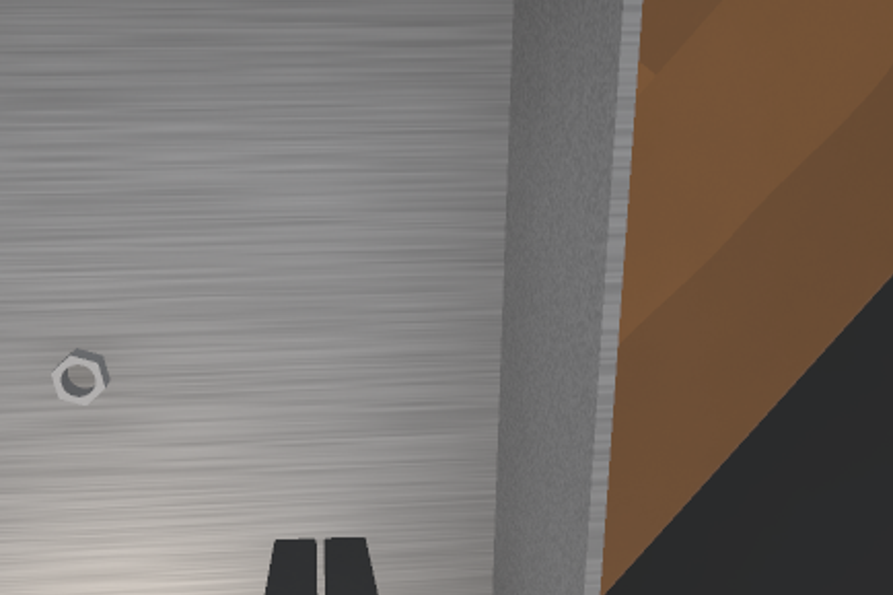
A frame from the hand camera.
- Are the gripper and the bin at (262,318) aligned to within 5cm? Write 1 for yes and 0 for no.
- 1
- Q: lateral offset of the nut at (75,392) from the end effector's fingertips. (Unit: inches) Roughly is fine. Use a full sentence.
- Seen from the wrist camera, the nut at (75,392) is offset from the fingertips by 2in to the left.
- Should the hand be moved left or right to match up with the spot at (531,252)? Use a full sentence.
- Relative to the gripper, the spot at (531,252) is on the right.
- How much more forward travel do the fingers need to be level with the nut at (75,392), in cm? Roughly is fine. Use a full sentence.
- The gripper's remaining advance to be level with the nut at (75,392) is 6cm.
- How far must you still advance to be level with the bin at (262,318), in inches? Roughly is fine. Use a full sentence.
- Along where the gripper points, the separation between its tips and the bin at (262,318) is 3in.
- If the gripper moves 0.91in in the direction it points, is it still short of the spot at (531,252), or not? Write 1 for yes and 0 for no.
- 1
